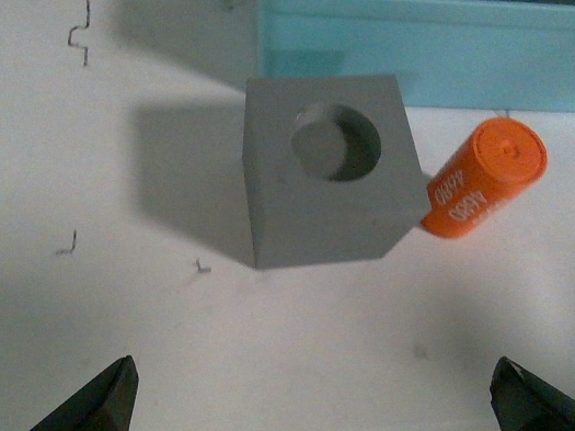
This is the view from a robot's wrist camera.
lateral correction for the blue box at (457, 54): right
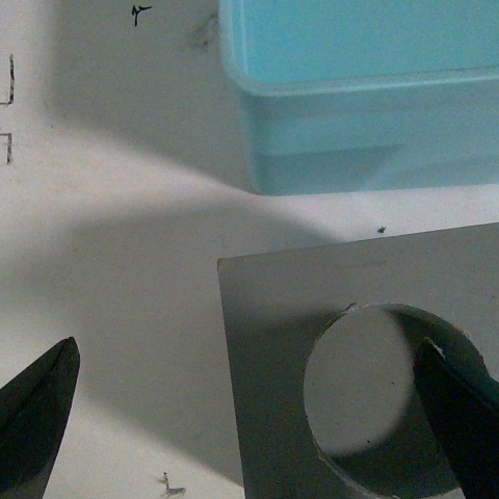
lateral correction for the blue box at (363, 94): right
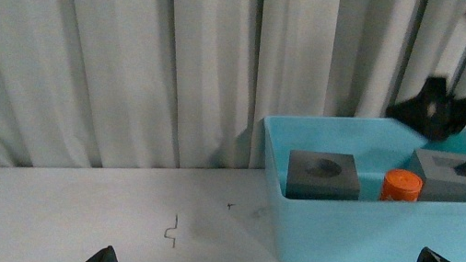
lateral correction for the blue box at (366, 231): right
